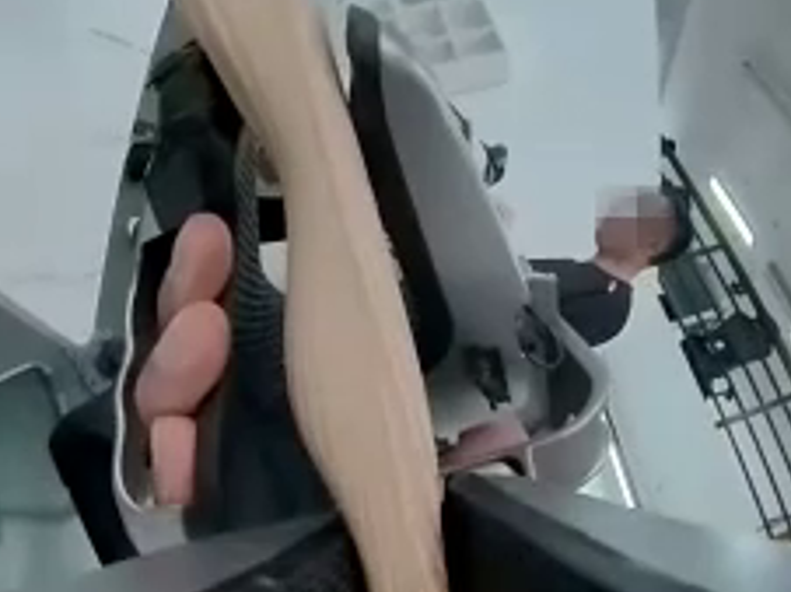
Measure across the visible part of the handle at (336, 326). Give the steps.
True size ≈ 2.3 cm
Endpoints: (284, 341), (405, 308)
Size in the image = √((405 - 284)² + (341 - 308)²) = 125 px
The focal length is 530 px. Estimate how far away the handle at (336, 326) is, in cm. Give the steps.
Depth = focal length · true size / size in the image = 530 · 2.3 / 125 = 9.8 cm
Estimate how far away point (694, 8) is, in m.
5.462
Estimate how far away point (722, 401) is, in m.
3.884
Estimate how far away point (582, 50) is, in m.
3.497
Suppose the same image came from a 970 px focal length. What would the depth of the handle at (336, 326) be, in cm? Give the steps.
Depth = focal length · true size / size in the image = 970 · 2.3 / 125 = 17.8 cm
